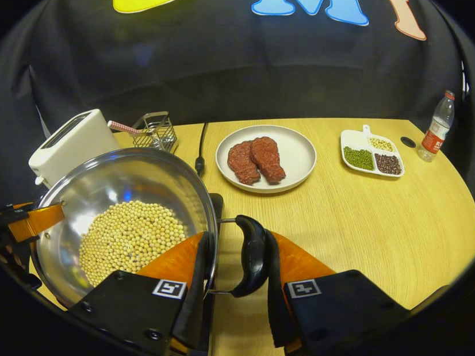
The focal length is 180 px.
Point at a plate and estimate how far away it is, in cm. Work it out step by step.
Position in the image: (296, 150)
Endpoints: (216, 159), (315, 159)
Size in pixels = 315 - 216 = 99 px
Real size ≈ 20.7 cm
Distance from the camera = focal length * real size / size in pixels = 180 * 20.7 / 99 = 37.6 cm
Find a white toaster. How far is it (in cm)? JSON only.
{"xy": [81, 140], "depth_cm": 28.9}
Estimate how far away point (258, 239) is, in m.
0.11
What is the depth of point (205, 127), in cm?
51.6
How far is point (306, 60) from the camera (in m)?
0.42
